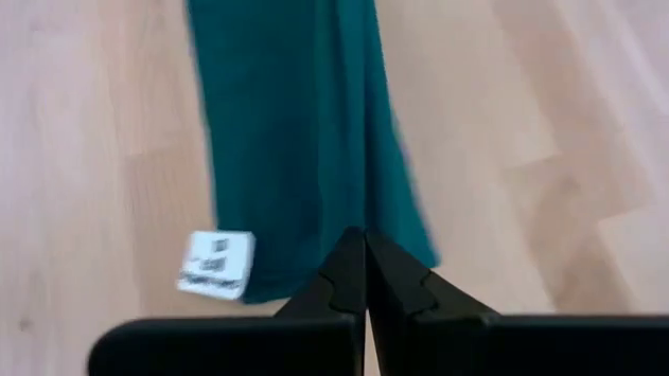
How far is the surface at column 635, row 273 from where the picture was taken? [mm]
214 mm
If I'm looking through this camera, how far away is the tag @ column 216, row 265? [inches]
8.0 in
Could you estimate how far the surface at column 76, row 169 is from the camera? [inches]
8.6 in
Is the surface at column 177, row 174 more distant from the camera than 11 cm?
Yes
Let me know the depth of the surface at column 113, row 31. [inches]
9.5 in
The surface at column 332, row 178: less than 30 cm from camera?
Yes
